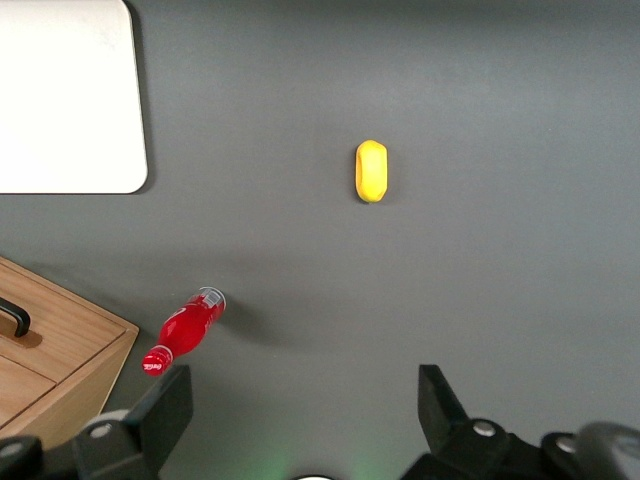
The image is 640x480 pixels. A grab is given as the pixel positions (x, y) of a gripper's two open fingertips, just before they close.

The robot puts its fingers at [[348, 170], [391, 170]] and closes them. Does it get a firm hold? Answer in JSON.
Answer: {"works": true}

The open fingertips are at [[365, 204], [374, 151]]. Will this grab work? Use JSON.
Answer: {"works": false, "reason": "finger_hits_object"}

